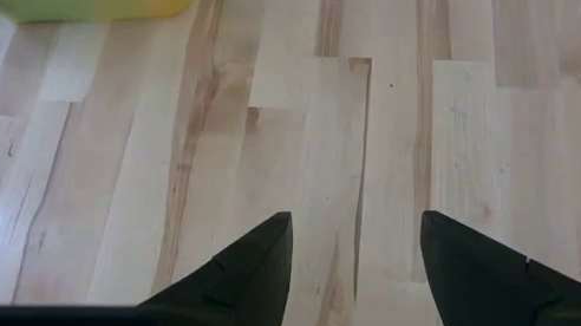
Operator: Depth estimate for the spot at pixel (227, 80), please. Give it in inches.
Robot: Approx. 11.5 inches
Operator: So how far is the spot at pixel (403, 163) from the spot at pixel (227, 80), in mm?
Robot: Approx. 144 millimetres
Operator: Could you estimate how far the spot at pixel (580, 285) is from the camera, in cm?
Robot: Approx. 6.1 centimetres
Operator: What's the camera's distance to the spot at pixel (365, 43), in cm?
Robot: Approx. 28.1 centimetres
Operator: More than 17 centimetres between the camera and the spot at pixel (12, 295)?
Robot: Yep
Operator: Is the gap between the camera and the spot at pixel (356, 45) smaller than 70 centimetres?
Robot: Yep
